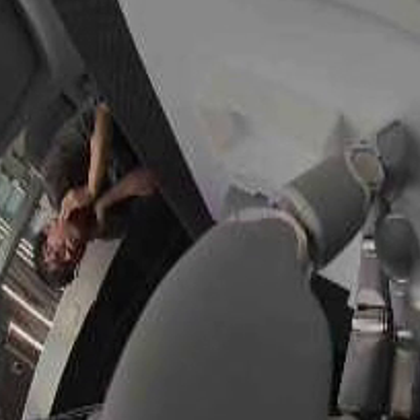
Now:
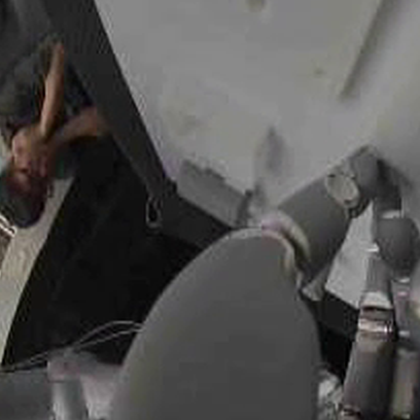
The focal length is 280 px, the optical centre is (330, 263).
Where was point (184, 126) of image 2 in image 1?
[228, 137]
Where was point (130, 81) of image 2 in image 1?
[165, 99]
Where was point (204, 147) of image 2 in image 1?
[254, 162]
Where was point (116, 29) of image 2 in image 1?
[145, 32]
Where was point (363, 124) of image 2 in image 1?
out of view
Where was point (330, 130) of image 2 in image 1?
out of view
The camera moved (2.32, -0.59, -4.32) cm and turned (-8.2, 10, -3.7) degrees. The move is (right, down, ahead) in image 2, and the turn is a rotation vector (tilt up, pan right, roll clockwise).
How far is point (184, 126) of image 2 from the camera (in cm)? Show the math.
In image 1: (228, 137)
Lens distortion: too large to triangulate
Depth ≈ 16.8 cm
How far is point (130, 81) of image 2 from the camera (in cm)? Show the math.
In image 1: (165, 99)
Lens distortion: too large to triangulate
Depth ≈ 16.8 cm
